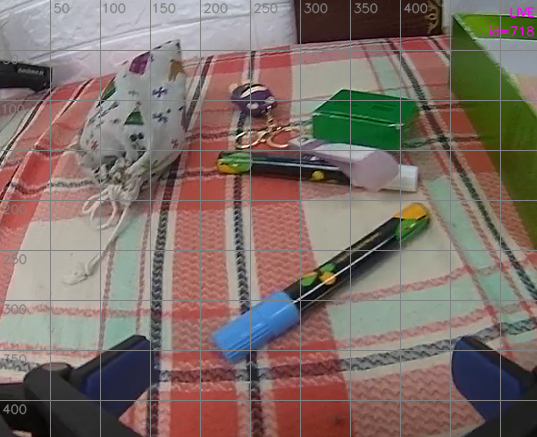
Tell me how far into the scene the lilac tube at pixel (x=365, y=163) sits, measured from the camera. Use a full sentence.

The range from the camera to the lilac tube at pixel (x=365, y=163) is 25.7 cm.

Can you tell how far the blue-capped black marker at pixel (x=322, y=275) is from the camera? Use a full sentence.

The blue-capped black marker at pixel (x=322, y=275) has a depth from the camera of 22.3 cm.

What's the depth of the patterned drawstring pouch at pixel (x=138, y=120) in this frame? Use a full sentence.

The camera is separated from the patterned drawstring pouch at pixel (x=138, y=120) by 29.4 cm.

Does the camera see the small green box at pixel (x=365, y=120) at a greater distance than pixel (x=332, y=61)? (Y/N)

N.

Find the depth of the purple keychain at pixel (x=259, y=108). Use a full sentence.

The distance from the camera to the purple keychain at pixel (x=259, y=108) is 35.8 cm.

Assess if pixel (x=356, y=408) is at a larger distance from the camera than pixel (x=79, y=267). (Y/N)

N.

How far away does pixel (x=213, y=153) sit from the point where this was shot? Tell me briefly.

The camera is separated from pixel (x=213, y=153) by 34.1 cm.

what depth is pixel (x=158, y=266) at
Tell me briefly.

The camera sees pixel (x=158, y=266) at a depth of 26.2 cm.

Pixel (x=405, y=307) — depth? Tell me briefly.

Along the camera's viewing axis, pixel (x=405, y=307) is 21.6 cm out.

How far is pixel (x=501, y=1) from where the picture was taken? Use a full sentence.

From where the picture was taken, pixel (x=501, y=1) is about 44.9 cm away.

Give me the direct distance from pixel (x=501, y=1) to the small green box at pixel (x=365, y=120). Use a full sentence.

Measured in 3D, the distance from pixel (x=501, y=1) to the small green box at pixel (x=365, y=120) is 33.9 cm.

